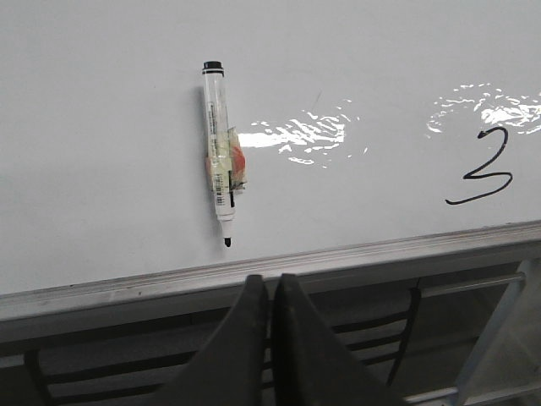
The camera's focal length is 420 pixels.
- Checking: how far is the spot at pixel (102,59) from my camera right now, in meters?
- 0.31 meters
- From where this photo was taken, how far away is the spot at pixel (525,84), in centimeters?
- 38 centimeters
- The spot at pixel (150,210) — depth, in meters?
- 0.32 meters
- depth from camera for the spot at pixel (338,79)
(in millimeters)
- 344 millimeters
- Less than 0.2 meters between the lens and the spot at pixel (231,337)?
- Yep
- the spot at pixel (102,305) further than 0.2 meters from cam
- Yep
